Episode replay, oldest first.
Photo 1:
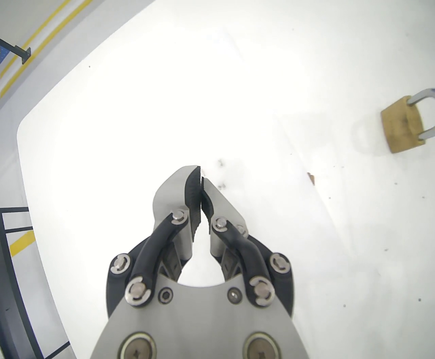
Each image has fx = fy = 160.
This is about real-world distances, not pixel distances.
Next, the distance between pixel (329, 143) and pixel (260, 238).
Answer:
122 mm
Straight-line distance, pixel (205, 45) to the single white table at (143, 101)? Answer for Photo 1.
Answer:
112 mm
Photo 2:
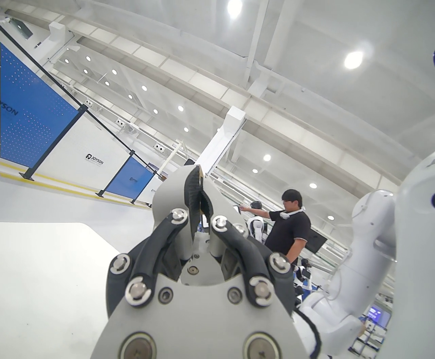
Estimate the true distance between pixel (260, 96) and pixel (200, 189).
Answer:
5893 mm
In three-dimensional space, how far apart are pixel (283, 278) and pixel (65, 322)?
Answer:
421 mm
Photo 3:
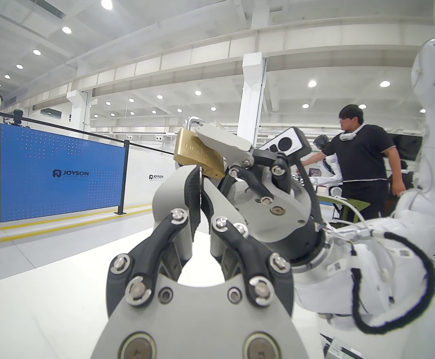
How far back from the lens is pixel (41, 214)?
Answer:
1645 mm
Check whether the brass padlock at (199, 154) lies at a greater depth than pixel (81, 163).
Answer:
no
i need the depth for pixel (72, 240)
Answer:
1540 mm
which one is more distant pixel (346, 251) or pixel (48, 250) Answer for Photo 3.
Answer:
pixel (48, 250)
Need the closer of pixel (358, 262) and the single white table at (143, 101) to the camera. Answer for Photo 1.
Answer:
pixel (358, 262)
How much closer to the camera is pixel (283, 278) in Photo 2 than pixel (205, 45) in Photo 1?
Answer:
128 mm
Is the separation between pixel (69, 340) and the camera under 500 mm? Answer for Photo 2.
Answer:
yes
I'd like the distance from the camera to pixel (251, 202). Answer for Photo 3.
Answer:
139 mm
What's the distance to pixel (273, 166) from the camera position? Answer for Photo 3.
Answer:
122 mm
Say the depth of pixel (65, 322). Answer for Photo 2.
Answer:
273 mm
